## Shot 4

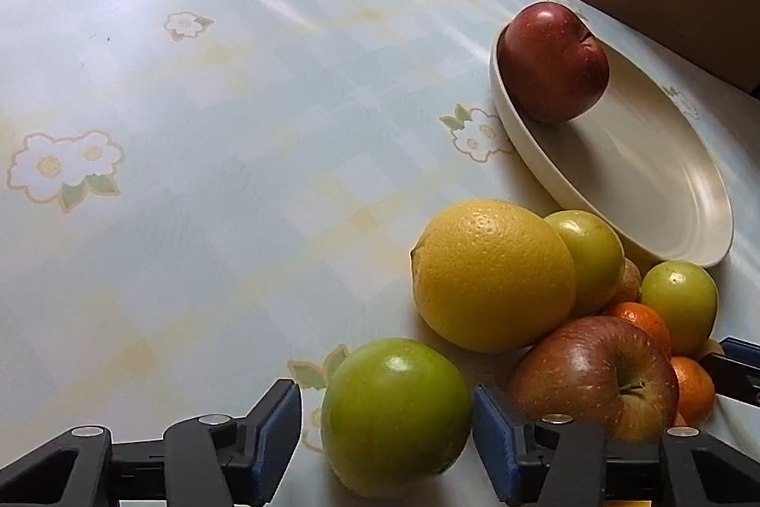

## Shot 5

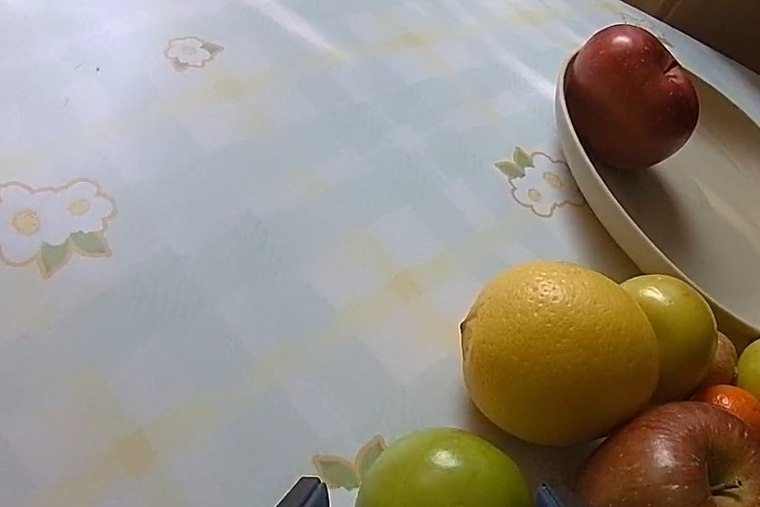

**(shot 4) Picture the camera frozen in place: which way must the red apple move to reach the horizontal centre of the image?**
Left

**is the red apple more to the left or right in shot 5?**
Right

